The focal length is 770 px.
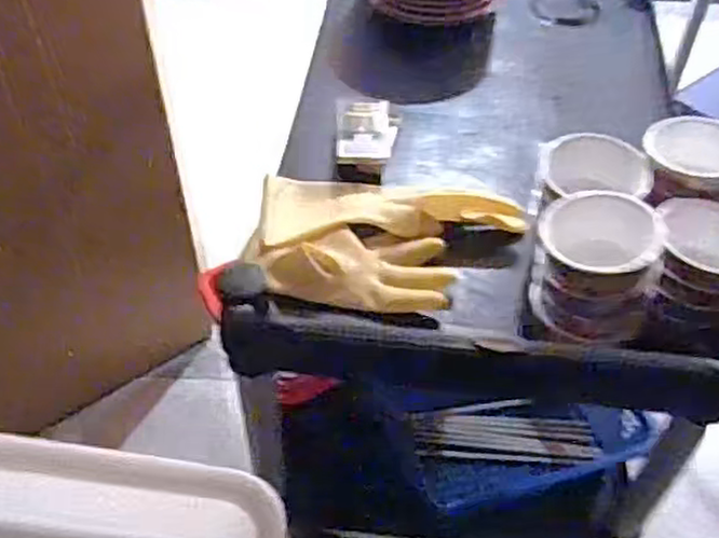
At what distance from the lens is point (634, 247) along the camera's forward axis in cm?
65.1

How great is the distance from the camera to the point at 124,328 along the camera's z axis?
1.61m

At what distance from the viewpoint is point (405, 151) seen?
972mm

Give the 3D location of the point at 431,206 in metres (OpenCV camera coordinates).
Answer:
(0.078, -0.068, 0.851)

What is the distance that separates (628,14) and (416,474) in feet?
2.51

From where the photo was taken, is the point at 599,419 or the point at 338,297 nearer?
the point at 338,297

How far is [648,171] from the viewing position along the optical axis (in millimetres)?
753

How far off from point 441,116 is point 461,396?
0.38 m

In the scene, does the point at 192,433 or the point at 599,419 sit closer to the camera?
the point at 599,419

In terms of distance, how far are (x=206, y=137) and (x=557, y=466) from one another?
119.8cm

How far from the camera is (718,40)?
218.5 cm

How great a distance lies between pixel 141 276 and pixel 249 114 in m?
0.66

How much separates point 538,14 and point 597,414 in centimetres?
63.0

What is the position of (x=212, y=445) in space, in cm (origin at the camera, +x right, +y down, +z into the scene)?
(-32.0, 38.5, 167.0)

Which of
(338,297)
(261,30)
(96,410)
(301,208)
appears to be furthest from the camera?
(261,30)

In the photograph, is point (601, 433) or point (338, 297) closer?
point (338, 297)

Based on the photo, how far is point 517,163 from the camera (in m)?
0.96

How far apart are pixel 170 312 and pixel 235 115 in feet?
2.19

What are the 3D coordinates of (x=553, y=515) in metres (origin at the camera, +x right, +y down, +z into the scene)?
(0.278, 0.355, 1.082)

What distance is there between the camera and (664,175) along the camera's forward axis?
75.1 centimetres

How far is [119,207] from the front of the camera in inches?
60.21

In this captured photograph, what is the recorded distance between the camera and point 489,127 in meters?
1.00

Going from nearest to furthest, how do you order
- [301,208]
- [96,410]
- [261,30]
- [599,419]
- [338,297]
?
[338,297]
[301,208]
[599,419]
[96,410]
[261,30]
